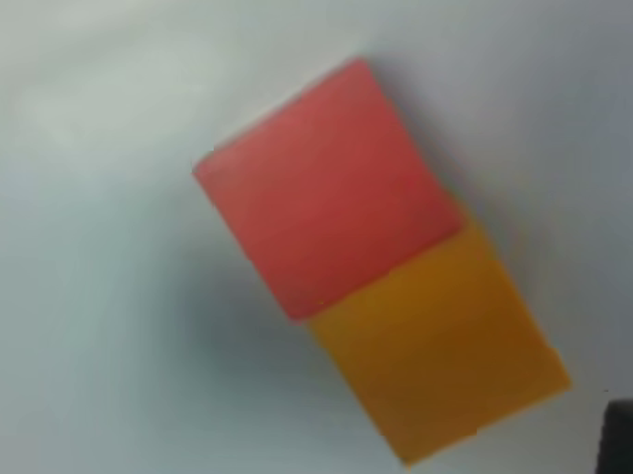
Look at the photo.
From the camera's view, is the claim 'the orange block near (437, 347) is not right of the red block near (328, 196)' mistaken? yes
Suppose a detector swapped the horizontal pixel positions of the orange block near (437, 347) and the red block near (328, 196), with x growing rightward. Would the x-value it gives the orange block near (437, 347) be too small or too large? too small
